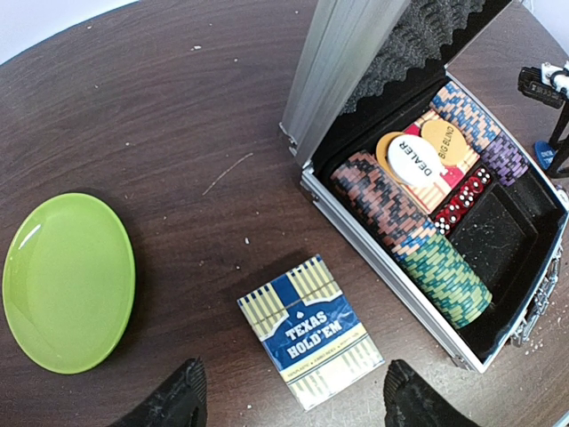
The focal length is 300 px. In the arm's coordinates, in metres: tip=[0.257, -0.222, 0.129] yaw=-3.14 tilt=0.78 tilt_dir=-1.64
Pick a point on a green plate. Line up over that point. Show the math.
Green plate: pixel (68, 286)
Where the gripper would land: (284, 354)
Gap right in the picture ≈ -0.185 m
Gap up in the picture ≈ 0.034 m
Picture right, in the arm's axes = (cos(yaw), sin(yaw)) = (cos(-3.14), sin(-3.14)) = (-1.000, -0.002)
Picture up, in the arm's axes = (-sin(yaw), cos(yaw)) = (0.002, -1.000)
Move = gap right · picture right + gap up · picture up = -0.185 · (-1.000, -0.002) + 0.034 · (0.002, -1.000) = (0.185, -0.034) m
Target = tip + move = (0.257, -0.222) + (0.185, -0.034) = (0.442, -0.256) m
Distance to move = √(0.185² + (-0.034)²) = 0.188 m
Already lined up (within 0.02 m)? 0.188 ≥ 0.02, so no
